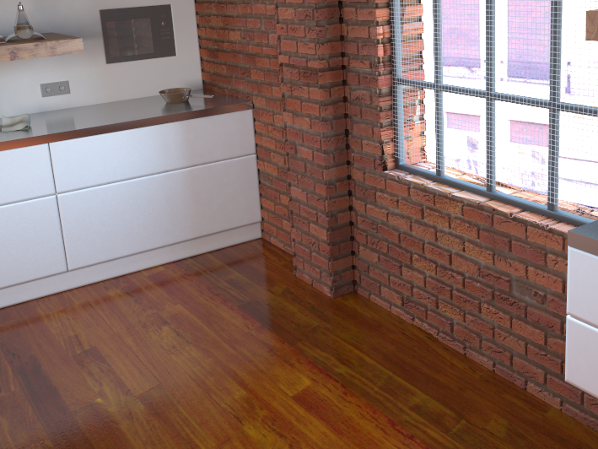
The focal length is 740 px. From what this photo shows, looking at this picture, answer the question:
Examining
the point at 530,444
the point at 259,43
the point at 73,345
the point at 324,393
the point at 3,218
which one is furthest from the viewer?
the point at 259,43

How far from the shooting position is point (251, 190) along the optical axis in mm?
4529

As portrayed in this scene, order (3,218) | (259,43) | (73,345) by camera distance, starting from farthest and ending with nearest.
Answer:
1. (259,43)
2. (3,218)
3. (73,345)

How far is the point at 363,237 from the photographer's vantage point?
3.66 meters

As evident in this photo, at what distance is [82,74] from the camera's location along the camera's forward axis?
14.9ft

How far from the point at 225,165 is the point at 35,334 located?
139cm

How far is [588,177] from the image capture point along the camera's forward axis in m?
6.38

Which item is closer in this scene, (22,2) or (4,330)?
(4,330)

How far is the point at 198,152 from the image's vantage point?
4.29 m

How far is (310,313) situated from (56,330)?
1.22m

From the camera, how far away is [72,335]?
11.9ft

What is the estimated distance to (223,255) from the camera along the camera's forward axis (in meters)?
4.45

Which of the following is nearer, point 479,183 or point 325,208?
point 479,183

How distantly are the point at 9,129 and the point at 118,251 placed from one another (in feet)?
2.84

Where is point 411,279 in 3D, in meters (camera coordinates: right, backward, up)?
(0.51, -3.39, -0.25)

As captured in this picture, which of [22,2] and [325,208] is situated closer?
[325,208]

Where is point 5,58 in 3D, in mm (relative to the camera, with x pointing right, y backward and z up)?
(-1450, -3683, 821)

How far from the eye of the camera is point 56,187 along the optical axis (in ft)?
12.9

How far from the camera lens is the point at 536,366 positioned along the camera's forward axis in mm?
2826

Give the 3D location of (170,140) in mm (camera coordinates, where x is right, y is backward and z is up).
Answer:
(-718, -4178, 473)

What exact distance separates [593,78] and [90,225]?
4300 millimetres

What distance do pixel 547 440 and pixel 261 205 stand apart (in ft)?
8.02

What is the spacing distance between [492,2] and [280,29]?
1.29 m
